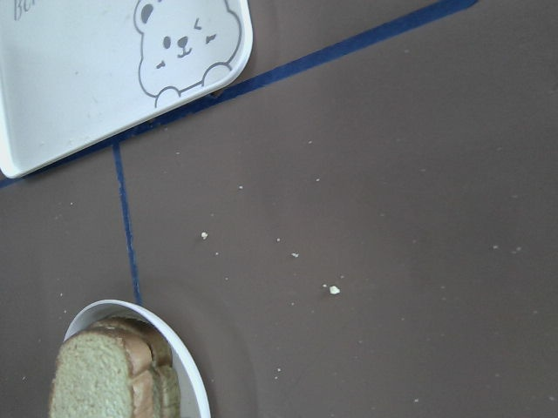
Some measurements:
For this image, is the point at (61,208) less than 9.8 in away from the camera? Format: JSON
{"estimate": false}

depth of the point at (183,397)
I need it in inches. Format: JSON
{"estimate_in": 14.4}

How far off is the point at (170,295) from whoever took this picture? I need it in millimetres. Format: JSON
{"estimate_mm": 369}

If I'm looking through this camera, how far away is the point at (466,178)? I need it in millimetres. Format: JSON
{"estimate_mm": 237}

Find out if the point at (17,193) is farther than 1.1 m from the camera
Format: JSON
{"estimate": false}

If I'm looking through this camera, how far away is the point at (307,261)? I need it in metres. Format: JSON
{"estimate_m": 0.294}

